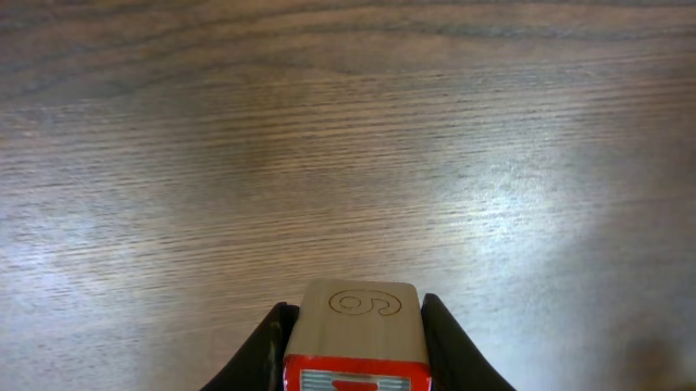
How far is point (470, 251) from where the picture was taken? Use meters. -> 0.159 m
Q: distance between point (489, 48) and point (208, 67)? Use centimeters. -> 8.9 cm
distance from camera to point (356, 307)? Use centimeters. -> 8.4 cm
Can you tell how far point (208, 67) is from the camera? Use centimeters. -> 10.7 cm
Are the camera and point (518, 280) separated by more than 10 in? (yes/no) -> no
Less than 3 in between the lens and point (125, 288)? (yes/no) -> no
